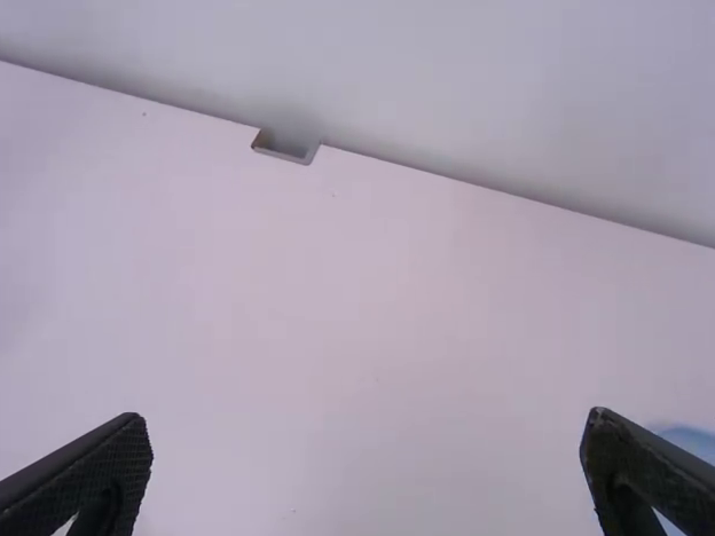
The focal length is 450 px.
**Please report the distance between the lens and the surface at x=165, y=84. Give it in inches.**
19.4 in.

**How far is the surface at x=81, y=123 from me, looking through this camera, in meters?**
0.464 m.

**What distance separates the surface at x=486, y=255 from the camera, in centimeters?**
40.0 cm.

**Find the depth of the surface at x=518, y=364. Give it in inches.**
13.8 in.

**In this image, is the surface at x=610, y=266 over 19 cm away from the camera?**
Yes.

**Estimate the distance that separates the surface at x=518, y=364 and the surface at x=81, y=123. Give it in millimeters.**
483 mm.

